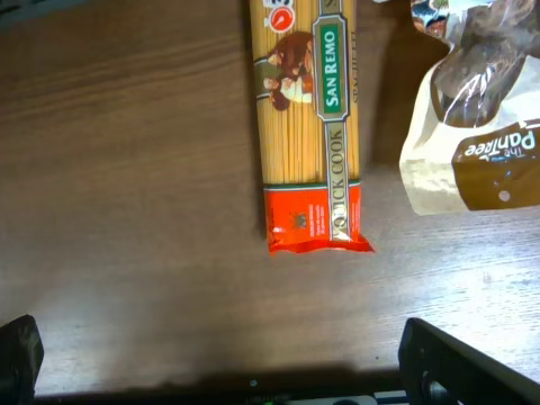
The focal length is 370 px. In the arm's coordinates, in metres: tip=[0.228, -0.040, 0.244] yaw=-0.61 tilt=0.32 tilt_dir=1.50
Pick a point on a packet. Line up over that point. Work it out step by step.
Packet: at (304, 28)
Going straight down, the gripper lands at: (267, 202)
Gap right in the picture ≈ 0.026 m
Gap up in the picture ≈ 0.139 m
Picture right, in the arm's axes = (cos(yaw), sin(yaw)) = (cos(-0.61), sin(-0.61)) = (0.820, -0.573)
Picture up, in the arm's axes = (-sin(yaw), cos(yaw)) = (0.573, 0.820)
Move = gap right · picture right + gap up · picture up = 0.026 · (0.820, -0.573) + 0.139 · (0.573, 0.820) = (0.101, 0.099) m
New position = tip + move = (0.228, -0.040) + (0.101, 0.099) = (0.329, 0.059) m
Length of the move = √(0.101² + 0.099²) = 0.141 m
Already lined up (within 0.02 m)? 0.141 ≥ 0.02, so no
